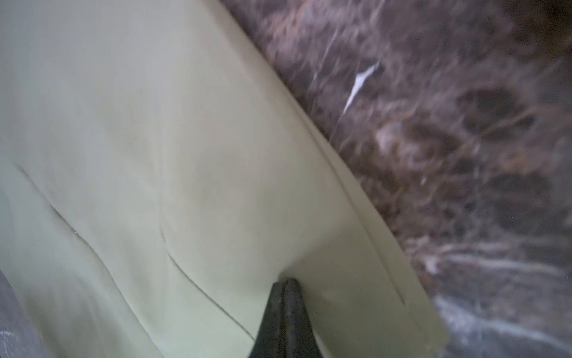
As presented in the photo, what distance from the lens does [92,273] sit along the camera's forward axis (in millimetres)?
148

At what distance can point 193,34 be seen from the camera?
0.091m

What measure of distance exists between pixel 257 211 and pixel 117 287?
12.5 centimetres

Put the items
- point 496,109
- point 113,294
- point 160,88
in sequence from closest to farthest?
point 496,109 < point 160,88 < point 113,294

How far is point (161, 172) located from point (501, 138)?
5.43 inches

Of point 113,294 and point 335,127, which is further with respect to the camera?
point 113,294

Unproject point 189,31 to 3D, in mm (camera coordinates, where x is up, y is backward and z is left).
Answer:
(62, -91, 44)

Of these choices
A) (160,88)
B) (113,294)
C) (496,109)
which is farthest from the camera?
(113,294)

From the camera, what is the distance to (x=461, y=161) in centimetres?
6.6

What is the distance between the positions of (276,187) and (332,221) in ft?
0.092

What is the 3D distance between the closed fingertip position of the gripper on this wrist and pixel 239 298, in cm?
3.0

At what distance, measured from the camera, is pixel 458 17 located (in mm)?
62

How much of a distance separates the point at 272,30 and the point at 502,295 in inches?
4.92

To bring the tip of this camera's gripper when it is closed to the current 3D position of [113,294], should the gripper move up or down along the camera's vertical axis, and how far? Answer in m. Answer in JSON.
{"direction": "down", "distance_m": 0.026}

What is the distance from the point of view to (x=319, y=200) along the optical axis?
0.277 feet

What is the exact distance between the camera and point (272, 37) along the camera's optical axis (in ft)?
0.284

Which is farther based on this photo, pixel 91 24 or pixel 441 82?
pixel 91 24

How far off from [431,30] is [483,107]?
0.029 metres

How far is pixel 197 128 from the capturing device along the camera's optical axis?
94mm

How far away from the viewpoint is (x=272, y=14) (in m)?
0.085

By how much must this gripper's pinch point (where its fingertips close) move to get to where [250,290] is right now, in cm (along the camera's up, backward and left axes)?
(-0.5, -1.1, 1.8)

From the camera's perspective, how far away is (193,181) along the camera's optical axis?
0.099 meters

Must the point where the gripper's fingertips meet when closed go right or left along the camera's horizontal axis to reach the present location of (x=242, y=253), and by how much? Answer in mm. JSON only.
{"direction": "left", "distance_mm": 21}

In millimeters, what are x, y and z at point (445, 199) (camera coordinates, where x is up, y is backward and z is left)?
(-7, -69, -55)

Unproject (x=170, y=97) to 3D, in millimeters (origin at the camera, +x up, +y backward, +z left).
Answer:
(36, -95, 55)

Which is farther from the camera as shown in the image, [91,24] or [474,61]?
[91,24]

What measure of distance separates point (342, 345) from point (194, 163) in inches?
4.08
